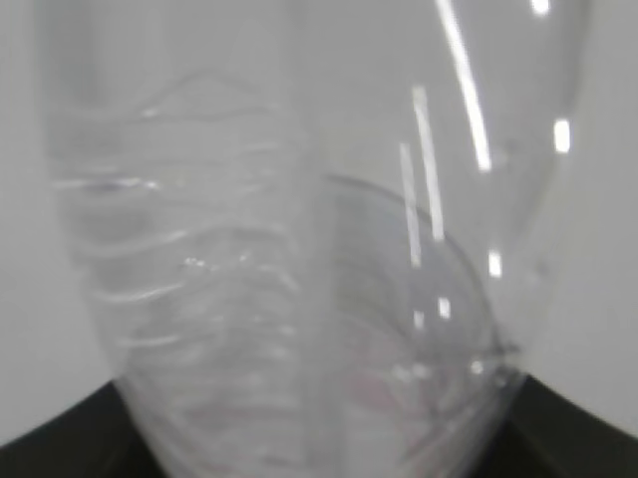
3D distance between the point at 620,107 and the point at 620,376 - 13.7 cm
3D distance between the point at 501,58 and the point at 484,141 - 4.9 cm
nearest to cam (the point at 620,376|the point at 3,239) - the point at 620,376
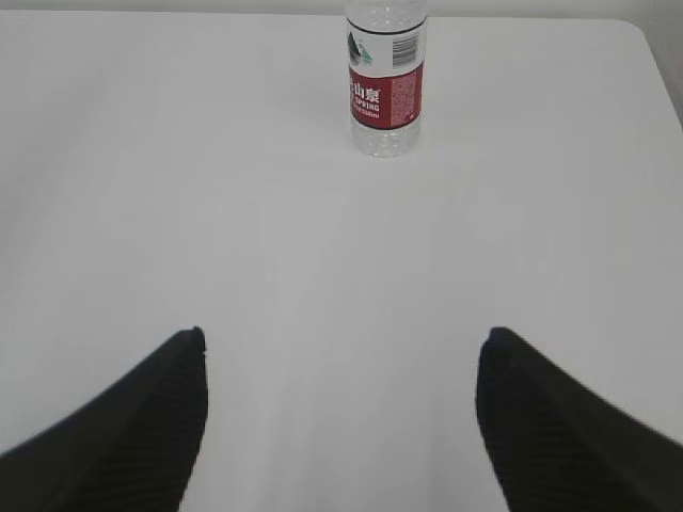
3D distance between the point at 473,262 and the bottle at 385,88 - 15.3 cm
3D distance between the point at 164,415 and the point at 589,17 - 67.0 cm
nearest to cam (the point at 576,17|the bottle at 385,88) - the bottle at 385,88
